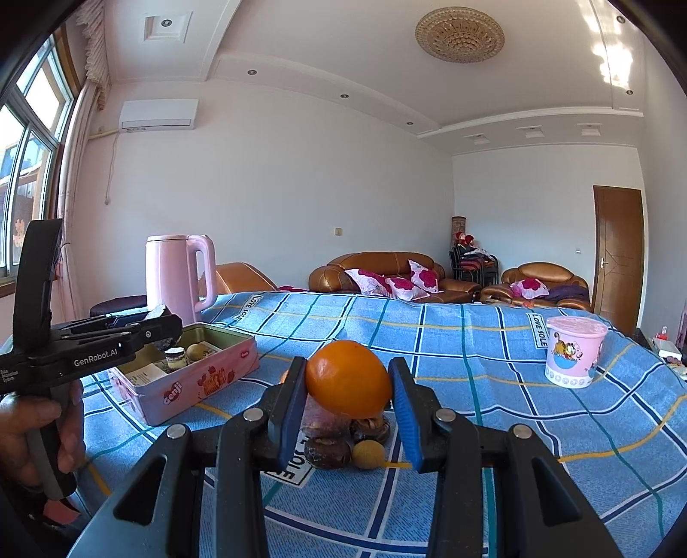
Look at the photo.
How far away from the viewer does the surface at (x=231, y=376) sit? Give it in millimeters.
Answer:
312 mm
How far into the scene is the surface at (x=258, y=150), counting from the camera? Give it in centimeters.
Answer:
230.8 cm
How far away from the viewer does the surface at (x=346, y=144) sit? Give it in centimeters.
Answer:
291.5 cm
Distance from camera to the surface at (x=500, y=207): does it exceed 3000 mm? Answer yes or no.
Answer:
yes
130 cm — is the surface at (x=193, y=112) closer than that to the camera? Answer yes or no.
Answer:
no
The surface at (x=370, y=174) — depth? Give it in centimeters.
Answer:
319.1 cm
